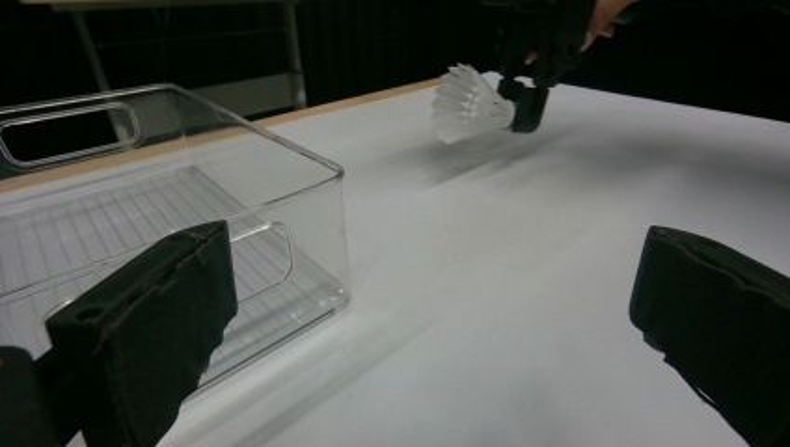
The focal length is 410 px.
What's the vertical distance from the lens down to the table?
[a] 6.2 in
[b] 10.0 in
[a] 6.2 in
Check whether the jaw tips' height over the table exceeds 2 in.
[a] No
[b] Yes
[b] Yes
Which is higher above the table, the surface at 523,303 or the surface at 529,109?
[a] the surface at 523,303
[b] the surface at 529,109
[b] the surface at 529,109
